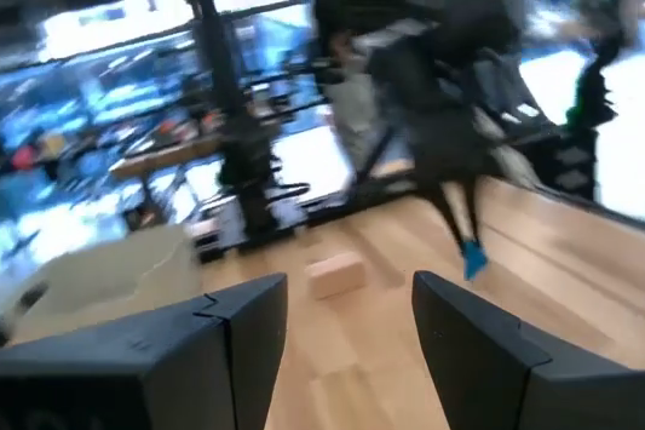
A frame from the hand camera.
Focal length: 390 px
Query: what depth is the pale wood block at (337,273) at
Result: around 16.4 inches
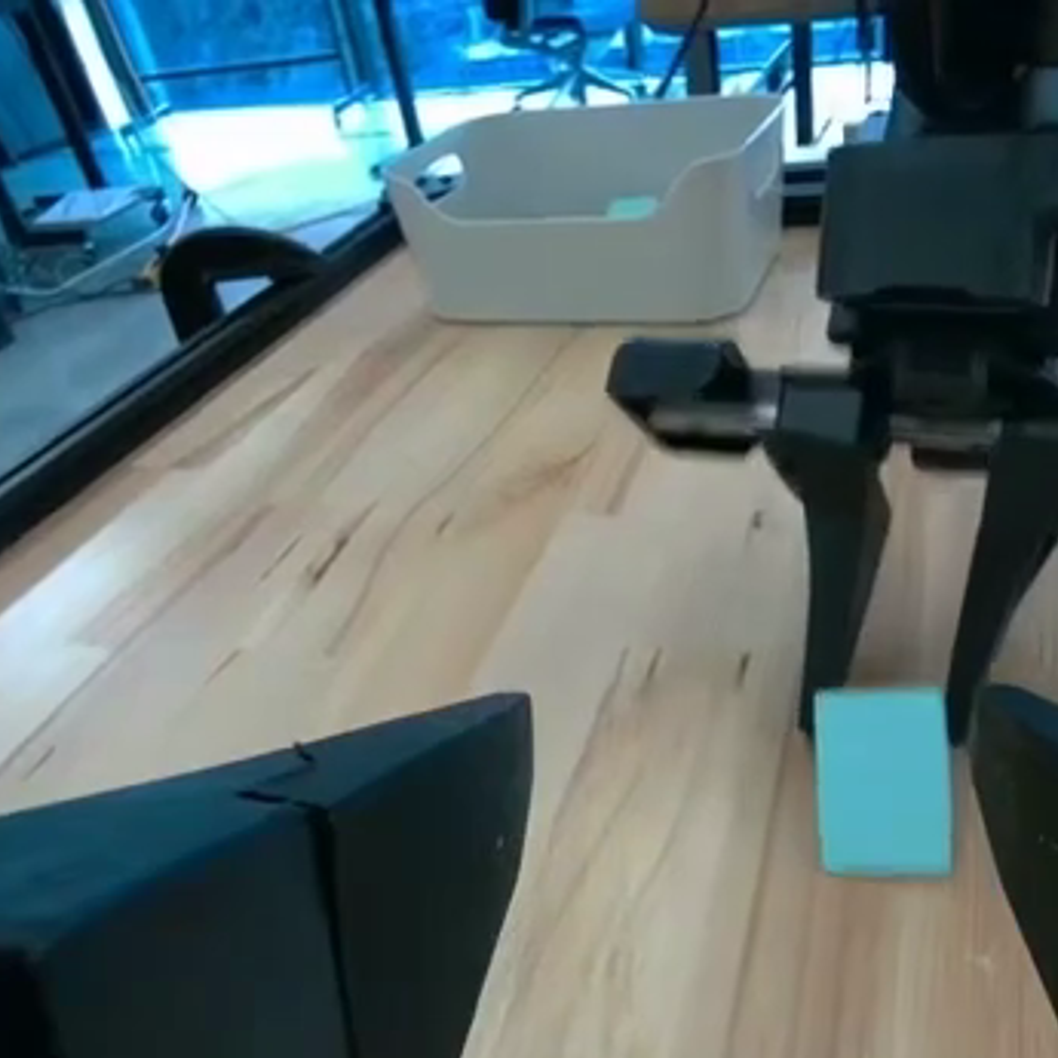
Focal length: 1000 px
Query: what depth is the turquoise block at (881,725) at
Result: around 9.3 inches
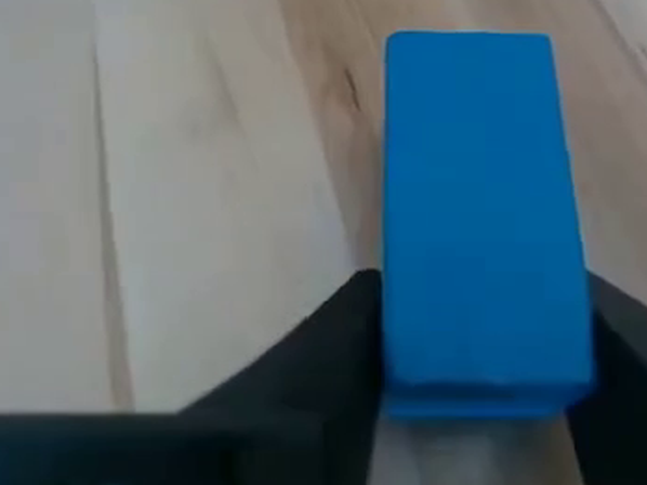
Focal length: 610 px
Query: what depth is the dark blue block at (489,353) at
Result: around 3.2 inches
